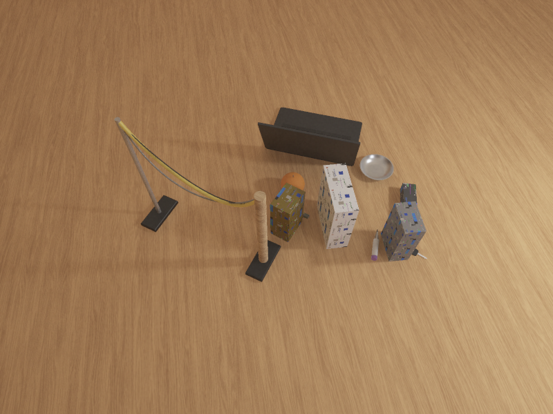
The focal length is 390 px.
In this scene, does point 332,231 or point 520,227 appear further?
point 520,227

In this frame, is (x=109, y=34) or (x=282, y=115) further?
(x=109, y=34)

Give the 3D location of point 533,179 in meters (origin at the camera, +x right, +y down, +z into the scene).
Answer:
(0.887, -0.094, 1.346)

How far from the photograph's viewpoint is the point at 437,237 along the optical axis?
3.996ft

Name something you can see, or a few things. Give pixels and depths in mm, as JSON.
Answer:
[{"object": "box", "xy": [336, 205], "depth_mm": 1034}, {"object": "laptop", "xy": [311, 140], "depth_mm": 1239}, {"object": "bowl", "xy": [377, 167], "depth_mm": 1369}]

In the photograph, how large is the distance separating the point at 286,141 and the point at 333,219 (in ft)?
1.228

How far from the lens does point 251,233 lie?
48.19 inches

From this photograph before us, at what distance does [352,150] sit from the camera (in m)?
1.238

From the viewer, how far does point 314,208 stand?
1.277 m

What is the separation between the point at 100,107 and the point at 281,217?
36.56 inches

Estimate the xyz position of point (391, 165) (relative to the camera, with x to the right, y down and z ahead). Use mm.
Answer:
(399, -142, 1350)

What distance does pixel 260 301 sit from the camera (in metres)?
1.101

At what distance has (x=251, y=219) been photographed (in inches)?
49.35

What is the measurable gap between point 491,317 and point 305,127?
865 mm

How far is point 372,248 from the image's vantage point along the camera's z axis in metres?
1.183

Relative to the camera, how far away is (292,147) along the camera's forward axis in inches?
52.84

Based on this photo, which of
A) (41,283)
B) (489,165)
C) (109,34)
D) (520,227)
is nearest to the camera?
(41,283)

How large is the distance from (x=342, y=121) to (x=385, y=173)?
27.9 cm
